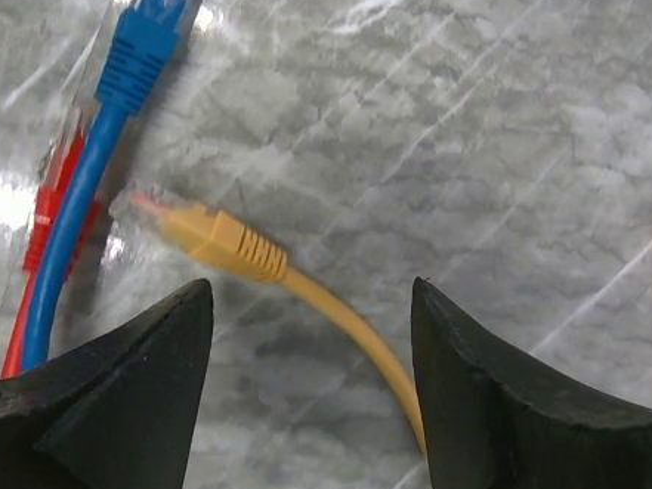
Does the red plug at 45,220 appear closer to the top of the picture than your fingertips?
yes

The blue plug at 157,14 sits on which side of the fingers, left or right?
left

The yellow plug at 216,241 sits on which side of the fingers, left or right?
left

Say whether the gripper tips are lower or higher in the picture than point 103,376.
higher

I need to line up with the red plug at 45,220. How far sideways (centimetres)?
6 cm left

